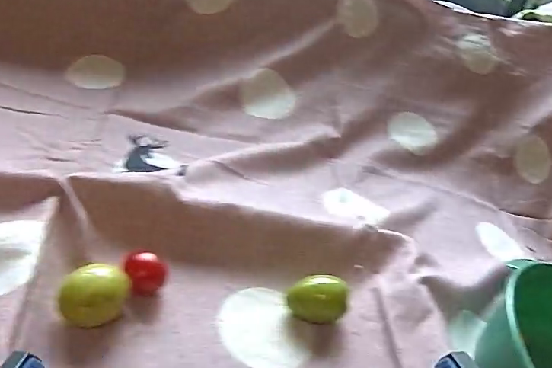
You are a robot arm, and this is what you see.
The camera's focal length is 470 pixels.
is the green fruit located at x=317, y=299 thinner than 10 cm across
Return a boolean.

true

What is the true 3D distance from the green fruit located at x=317, y=299 to the pink cloth located at x=372, y=133? Give it in centimetres. Digits only.

30.0

